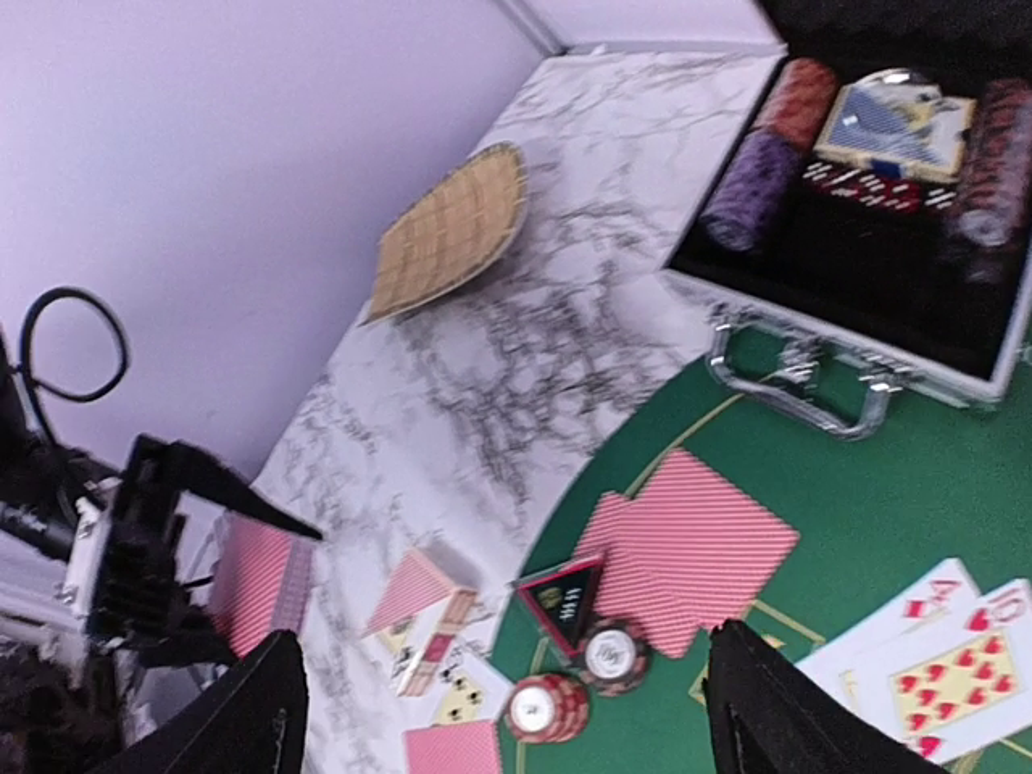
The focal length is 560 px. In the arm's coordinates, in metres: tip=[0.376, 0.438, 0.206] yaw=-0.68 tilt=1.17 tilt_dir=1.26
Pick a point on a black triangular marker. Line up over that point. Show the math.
Black triangular marker: pixel (557, 595)
Where the gripper would land: (769, 662)
Offset right in the image ≈ -0.115 m
Offset up in the image ≈ 0.055 m
Image right, in the arm's axes = (cos(yaw), sin(yaw)) = (cos(-0.68), sin(-0.68)) = (0.778, -0.629)
Image up, in the arm's axes = (-sin(yaw), cos(yaw)) = (0.629, 0.778)
Move = offset right × image right + offset up × image up = -0.115 × (0.778, -0.629) + 0.055 × (0.629, 0.778) = (-0.055, 0.115) m
Target = tip + move = (0.376, 0.438) + (-0.055, 0.115) = (0.321, 0.553) m
Distance to move = √((-0.055)² + 0.115²) = 0.127 m
Lined up before moving (within 0.02 m)? 0.127 ≥ 0.02, so no
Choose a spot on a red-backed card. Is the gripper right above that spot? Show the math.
Red-backed card: pixel (707, 544)
Where the gripper would land: (769, 662)
Offset right in the image ≈ -0.024 m
Offset up in the image ≈ 0.066 m
Image right, in the arm's axes = (cos(yaw), sin(yaw)) = (cos(-0.68), sin(-0.68)) = (0.778, -0.629)
Image up, in the arm's axes = (-sin(yaw), cos(yaw)) = (0.629, 0.778)
Move = offset right × image right + offset up × image up = -0.024 × (0.778, -0.629) + 0.066 × (0.629, 0.778) = (0.023, 0.066) m
Target = tip + move = (0.376, 0.438) + (0.023, 0.066) = (0.399, 0.504) m
Distance to move = √(0.023² + 0.066²) = 0.070 m
Lined up (within 0.02 m)? 0.070 ≥ 0.02, so no
